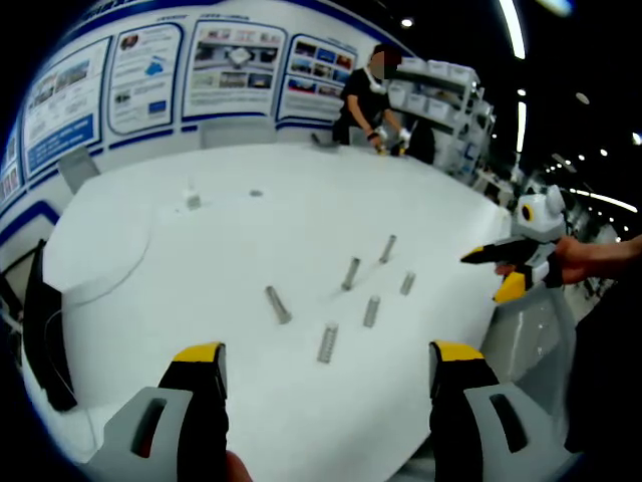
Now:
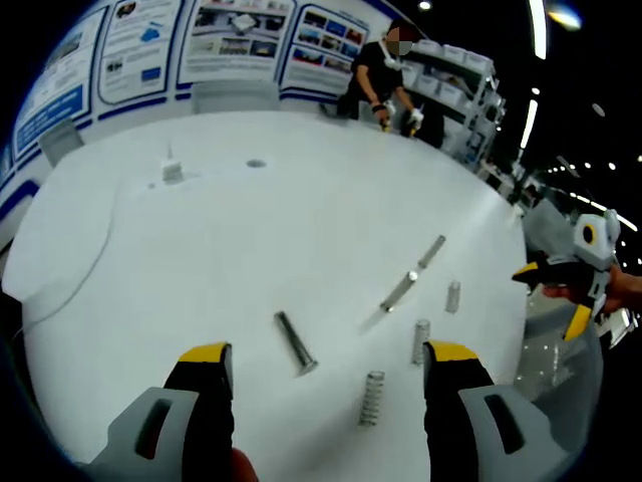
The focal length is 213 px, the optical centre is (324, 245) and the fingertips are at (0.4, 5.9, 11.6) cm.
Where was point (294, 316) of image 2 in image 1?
[280, 290]
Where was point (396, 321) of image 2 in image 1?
[354, 297]
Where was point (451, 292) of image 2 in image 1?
[407, 279]
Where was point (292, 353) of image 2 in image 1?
[276, 312]
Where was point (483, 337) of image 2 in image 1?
[439, 314]
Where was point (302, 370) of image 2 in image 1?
[282, 321]
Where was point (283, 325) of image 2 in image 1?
[271, 295]
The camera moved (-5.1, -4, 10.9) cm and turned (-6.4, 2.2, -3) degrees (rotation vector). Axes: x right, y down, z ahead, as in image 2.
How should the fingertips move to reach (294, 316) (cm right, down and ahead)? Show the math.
In image 1: (280, 290)
Lens distortion: small
With the camera's turn undone = (280, 290) rotated by (6.4, -2.2, 3) degrees = (271, 263)
Disparity in y = 263 - 316 = -53 px
Pixels from centre = 263 - 245 = 18 px
Depth = (focal length * move down - pixels from centre * move ahead) / disparity = (213 * (-4) - 18 * 10.9) / (-53) = (-852 - 196.2) / (-53) = -1048.2 / (-53) = 19.8 cm
Right of the camera ~ -2.9 cm
Down from the camera ~ 6.9 cm
Offset = (right, down, depth) - fingertips = (-2.9, 6.9, 19.8) - (0.4, 5.9, 11.6) = (-3.3, 1.0, 8.2) cm
Would closing now pinch that exact spot? no
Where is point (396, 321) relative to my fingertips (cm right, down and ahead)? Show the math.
In image 1: (354, 297)
Lens distortion: too large to triangulate
Depth ~ 21.9 cm
Right of the camera ~ 8.1 cm
Down from the camera ~ 8.5 cm
Offset = (right, down, depth) - fingertips = (8.1, 8.5, 21.9) - (0.4, 5.9, 11.6) = (7.7, 2.6, 10.3) cm
Would closing now pinch that exact spot? no
